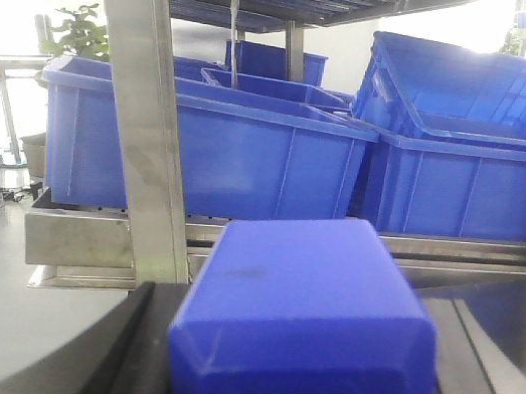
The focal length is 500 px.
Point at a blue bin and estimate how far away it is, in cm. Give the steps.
Position in the image: (310, 371)
Edge pixels: (169, 351), (434, 351)
Span in the image = 434 - 169 = 265 px
Physical span ~ 4.1 cm
Depth = focal length * physical span / span in the image = 500 * 4.1 / 265 = 7.7 cm
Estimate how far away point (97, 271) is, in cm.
64.9
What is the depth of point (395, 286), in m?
0.084
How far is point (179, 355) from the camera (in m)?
0.076
